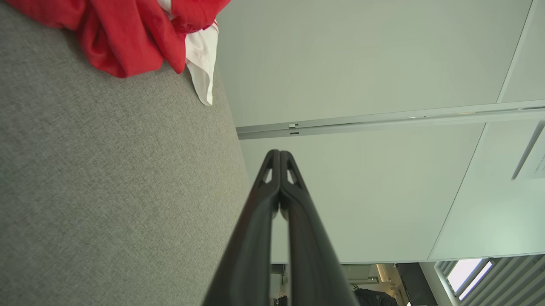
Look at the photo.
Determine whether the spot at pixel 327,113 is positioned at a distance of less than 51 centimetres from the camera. No.
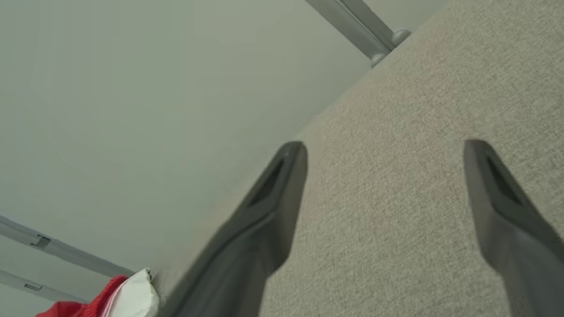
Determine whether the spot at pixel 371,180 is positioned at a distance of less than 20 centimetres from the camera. No.
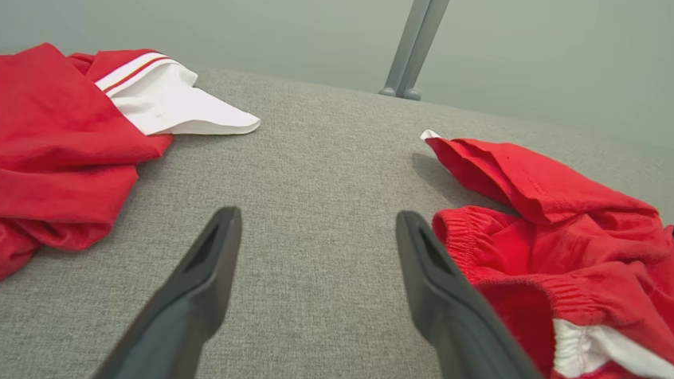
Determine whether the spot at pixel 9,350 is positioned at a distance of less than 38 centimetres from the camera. Yes.
